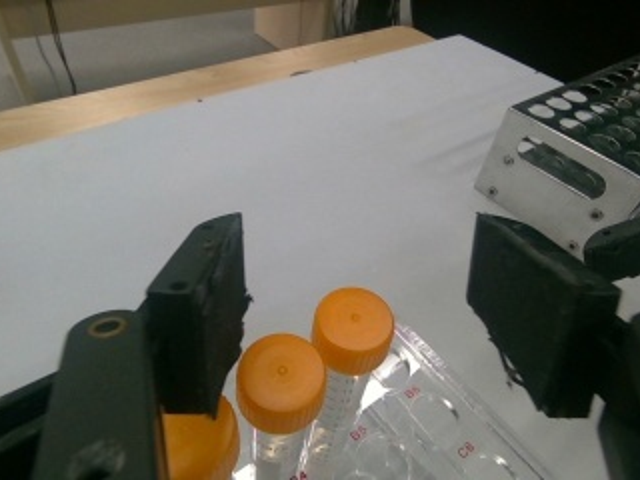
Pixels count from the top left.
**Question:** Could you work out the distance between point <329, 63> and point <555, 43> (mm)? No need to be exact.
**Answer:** 779 millimetres

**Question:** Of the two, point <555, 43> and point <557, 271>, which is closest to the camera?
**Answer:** Point <557, 271>

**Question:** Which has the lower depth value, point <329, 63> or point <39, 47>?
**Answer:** Point <329, 63>

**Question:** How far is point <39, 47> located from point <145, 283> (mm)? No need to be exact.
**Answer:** 1450 millimetres

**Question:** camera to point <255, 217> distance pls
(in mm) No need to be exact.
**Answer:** 310 millimetres

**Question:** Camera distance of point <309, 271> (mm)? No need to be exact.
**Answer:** 279 millimetres

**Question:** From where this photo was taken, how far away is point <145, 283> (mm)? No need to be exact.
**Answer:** 260 millimetres

